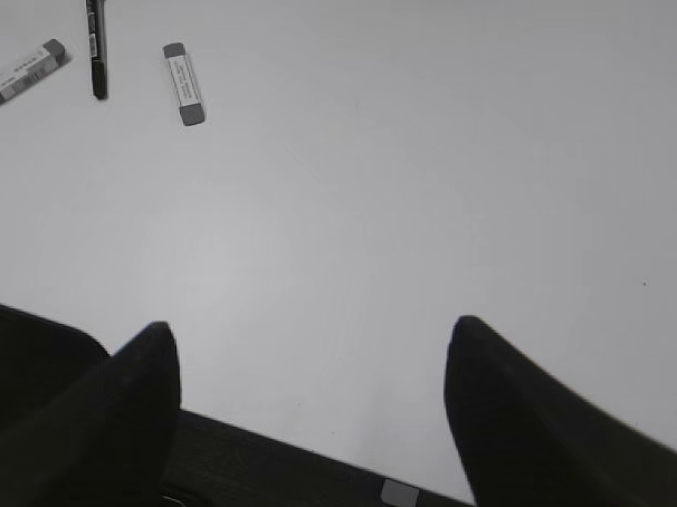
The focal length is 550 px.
Q1. Which side edge, left or right, would the grey-and-white eraser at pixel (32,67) leave the frame through if it took the shortest horizontal path out?
A1. Left

Q2. Compared with the left side of the image, does the right side show less or more of the grey-and-white eraser?
A2. Less

